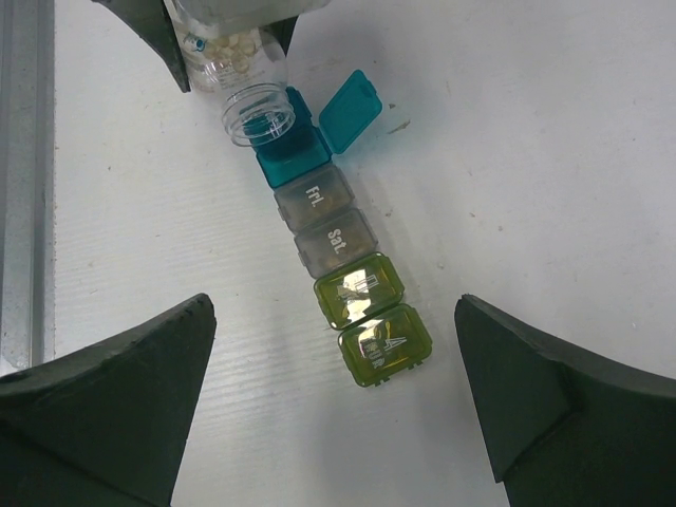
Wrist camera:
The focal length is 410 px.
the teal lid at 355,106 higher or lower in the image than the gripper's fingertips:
higher
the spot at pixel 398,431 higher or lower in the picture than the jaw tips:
lower
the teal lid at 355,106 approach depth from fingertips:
4.5 inches
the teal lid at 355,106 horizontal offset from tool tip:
right 0.4 inches
